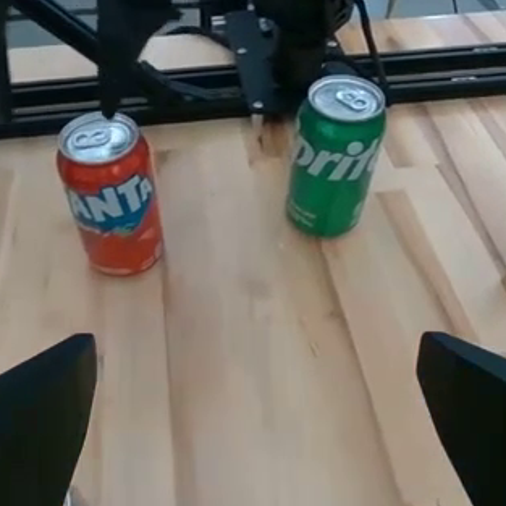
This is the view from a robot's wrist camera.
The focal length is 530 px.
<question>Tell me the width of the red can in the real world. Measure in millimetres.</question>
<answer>64</answer>
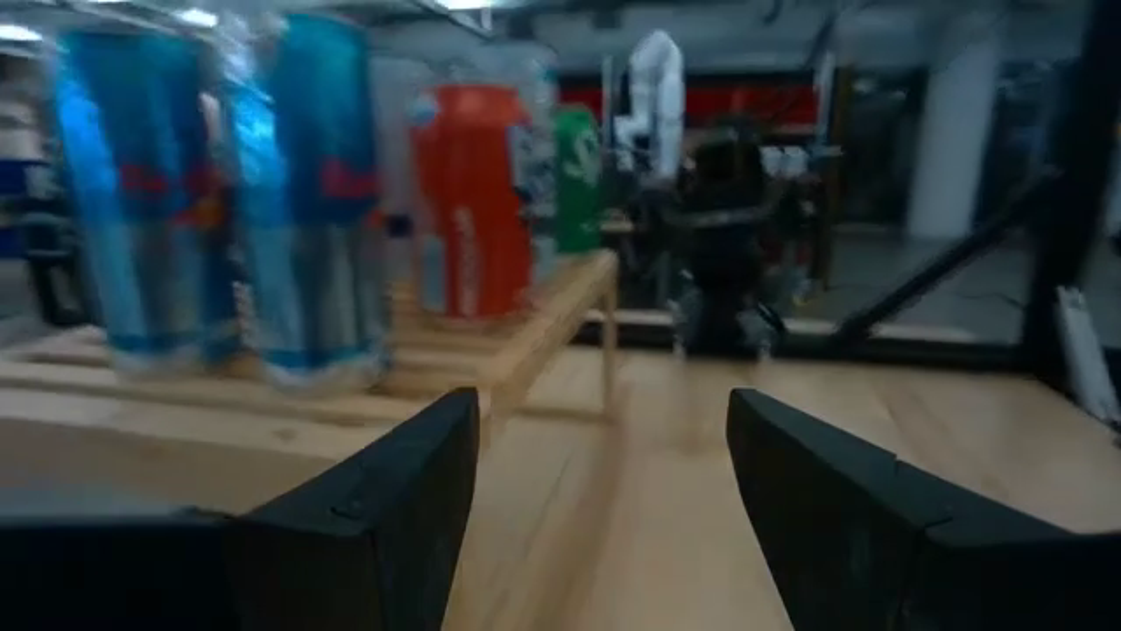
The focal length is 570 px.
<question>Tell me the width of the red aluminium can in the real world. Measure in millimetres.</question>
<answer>51</answer>
